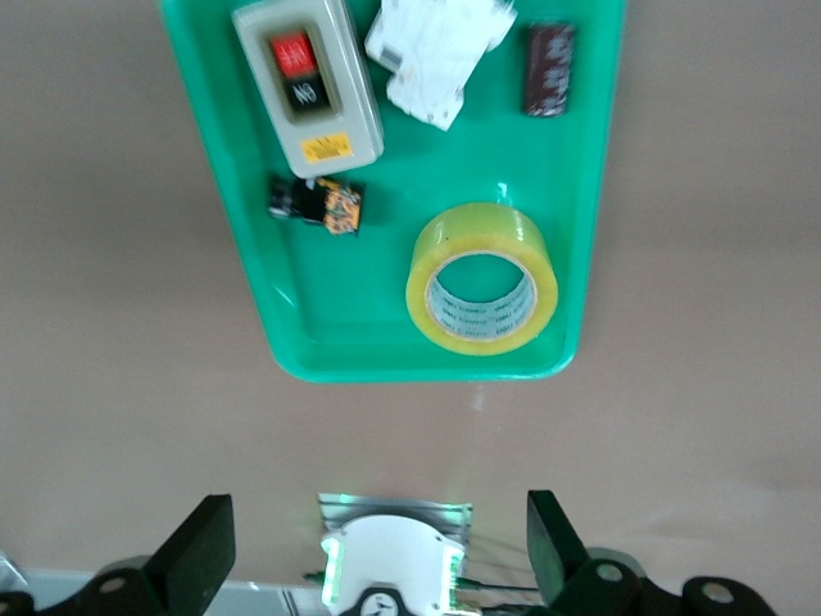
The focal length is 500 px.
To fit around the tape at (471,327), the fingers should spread 10.4 centimeters.
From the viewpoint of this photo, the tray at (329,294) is 43.4 centimeters away.
